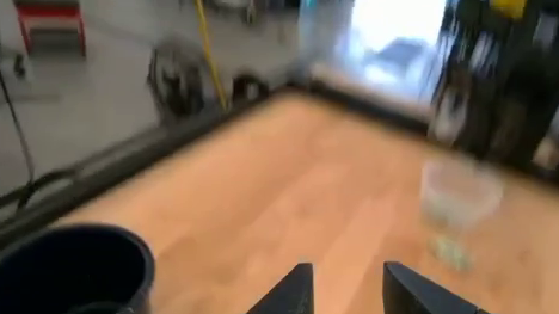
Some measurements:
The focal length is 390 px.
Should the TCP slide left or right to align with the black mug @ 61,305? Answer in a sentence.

To reach the black mug @ 61,305, the hand has to go left.

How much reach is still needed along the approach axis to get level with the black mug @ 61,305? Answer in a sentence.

The approach-axis offset between the TCP and the black mug @ 61,305 is 15.6 cm.

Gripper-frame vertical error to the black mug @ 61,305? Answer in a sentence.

The TCP, moving up or down in the end effector's frame to center on the black mug @ 61,305, needs to go 11.7 cm down.

